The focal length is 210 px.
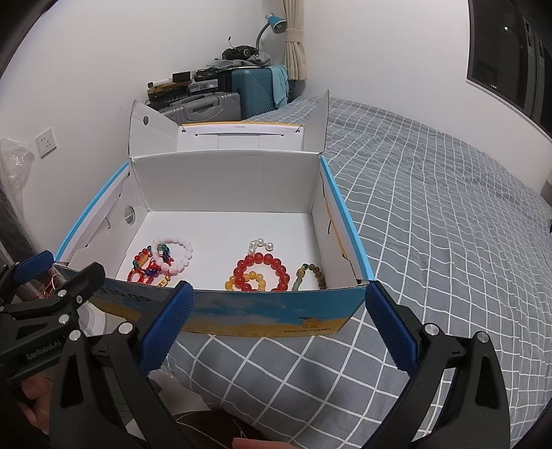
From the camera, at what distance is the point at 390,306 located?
83 millimetres

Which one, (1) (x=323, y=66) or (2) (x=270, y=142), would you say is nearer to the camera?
(2) (x=270, y=142)

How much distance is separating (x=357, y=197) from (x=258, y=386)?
400 mm

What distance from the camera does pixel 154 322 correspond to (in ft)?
0.221

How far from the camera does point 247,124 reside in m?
0.512

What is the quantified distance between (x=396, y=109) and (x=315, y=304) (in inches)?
47.95

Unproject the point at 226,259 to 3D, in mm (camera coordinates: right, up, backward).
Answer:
(-82, -51, -303)

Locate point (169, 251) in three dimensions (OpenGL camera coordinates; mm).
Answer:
(-178, -42, -304)

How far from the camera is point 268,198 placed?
368mm

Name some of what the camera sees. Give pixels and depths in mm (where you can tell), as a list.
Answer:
- red bead bracelet (264,271)
- grey checked bed (431,214): 419 mm

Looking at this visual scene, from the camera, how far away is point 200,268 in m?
0.288

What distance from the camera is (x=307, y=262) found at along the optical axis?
1.013ft

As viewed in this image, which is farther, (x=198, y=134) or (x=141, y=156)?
(x=198, y=134)

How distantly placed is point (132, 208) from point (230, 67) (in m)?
0.894

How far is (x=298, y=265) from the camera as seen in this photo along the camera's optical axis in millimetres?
303

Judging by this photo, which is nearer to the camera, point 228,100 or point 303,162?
point 303,162

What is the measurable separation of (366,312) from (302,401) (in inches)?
5.48

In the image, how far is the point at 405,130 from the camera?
84.7cm
